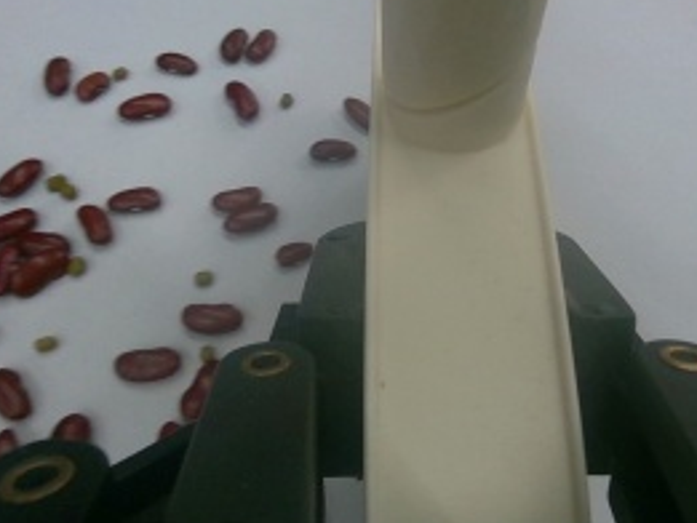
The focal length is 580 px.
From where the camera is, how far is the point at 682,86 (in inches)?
9.02

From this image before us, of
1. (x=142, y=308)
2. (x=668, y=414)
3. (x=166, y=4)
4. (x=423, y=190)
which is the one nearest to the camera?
(x=668, y=414)

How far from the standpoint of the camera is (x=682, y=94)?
227 millimetres

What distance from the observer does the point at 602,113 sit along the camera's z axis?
0.22m

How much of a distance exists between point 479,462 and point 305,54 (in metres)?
0.18

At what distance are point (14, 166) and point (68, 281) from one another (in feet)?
0.14

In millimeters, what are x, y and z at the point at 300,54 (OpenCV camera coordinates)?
(-17, -77, 219)

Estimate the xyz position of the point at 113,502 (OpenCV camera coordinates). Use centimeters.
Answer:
(-2.5, 2.6, 6.3)

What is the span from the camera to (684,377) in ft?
0.22

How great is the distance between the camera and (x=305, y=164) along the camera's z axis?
0.638 feet

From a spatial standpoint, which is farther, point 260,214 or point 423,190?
point 260,214

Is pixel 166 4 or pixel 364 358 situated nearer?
pixel 364 358

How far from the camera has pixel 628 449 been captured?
72 mm

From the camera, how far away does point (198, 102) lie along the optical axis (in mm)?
204

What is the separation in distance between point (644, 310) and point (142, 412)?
150mm

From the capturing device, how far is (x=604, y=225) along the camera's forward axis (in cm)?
19.1

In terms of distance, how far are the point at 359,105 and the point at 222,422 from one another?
159 mm

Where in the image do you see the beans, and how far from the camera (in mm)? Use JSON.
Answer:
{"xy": [36, 252], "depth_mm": 168}
